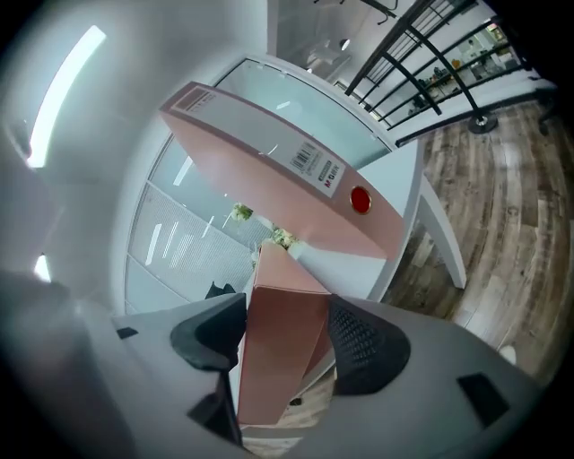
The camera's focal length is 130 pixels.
Question: At what distance from the camera does the surface at 221,131 appear in cm?
Answer: 10.1

Question: The surface at 329,237 or the standing box located at 287,188: which one is farther away from the camera?
Answer: surface at 329,237

Question: If you stretched a string from the surface at 311,152 straight to the standing box located at 287,188, how long would it be in cm?
Answer: 4.2

